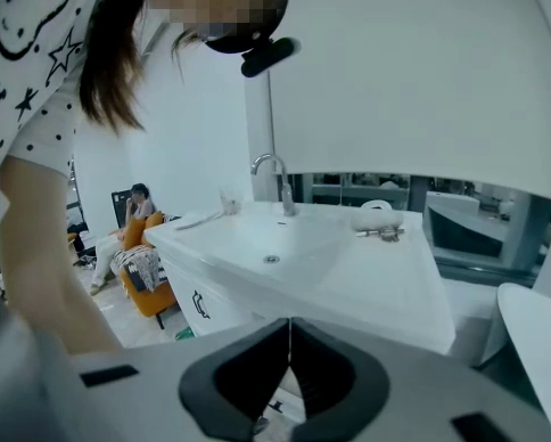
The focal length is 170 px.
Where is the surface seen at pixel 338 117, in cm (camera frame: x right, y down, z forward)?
(28.0, -47.8, 69.6)

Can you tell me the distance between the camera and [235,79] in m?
0.767

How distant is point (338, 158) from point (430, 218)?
1068 mm

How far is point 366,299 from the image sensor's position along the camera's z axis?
22.7 centimetres

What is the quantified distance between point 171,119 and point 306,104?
1.170 metres

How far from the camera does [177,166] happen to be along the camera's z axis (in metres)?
1.349

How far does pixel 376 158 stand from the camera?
0.652m

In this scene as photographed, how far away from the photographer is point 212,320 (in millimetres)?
588

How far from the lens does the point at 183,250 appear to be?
432mm

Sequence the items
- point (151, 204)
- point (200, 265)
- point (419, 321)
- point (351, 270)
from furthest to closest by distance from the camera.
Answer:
point (151, 204), point (200, 265), point (351, 270), point (419, 321)

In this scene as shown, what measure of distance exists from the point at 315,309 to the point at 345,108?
32.08 inches

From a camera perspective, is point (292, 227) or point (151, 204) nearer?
point (292, 227)

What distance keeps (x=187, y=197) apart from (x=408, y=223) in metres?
1.486

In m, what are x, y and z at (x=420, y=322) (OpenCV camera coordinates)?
(0.181, 0.128, 0.151)

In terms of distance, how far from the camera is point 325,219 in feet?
2.060

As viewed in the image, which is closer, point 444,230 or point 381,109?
point 381,109

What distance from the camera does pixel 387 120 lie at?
57.5cm

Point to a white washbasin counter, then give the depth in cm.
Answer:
(383,291), 23.5 cm

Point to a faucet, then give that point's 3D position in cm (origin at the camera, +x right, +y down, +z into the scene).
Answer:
(289,203), at (5.3, -6.7, 65.0)
